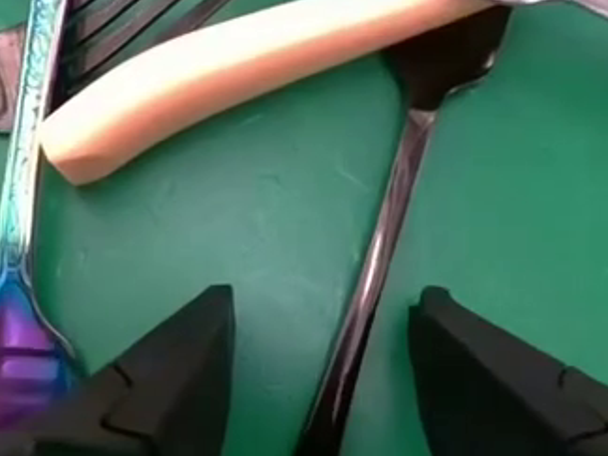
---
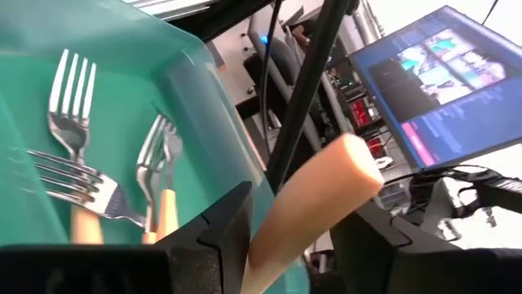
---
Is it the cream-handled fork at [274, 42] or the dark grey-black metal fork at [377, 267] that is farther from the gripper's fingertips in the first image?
cream-handled fork
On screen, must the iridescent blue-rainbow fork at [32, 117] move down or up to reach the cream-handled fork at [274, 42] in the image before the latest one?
up
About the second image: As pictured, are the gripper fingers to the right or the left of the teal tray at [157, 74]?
right
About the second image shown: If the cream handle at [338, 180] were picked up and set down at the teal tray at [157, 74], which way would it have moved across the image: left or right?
left
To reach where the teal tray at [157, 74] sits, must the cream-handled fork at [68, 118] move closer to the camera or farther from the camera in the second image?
farther
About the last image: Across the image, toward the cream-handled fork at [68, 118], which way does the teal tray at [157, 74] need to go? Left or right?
left
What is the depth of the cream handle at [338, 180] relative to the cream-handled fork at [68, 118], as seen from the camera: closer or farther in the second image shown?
closer
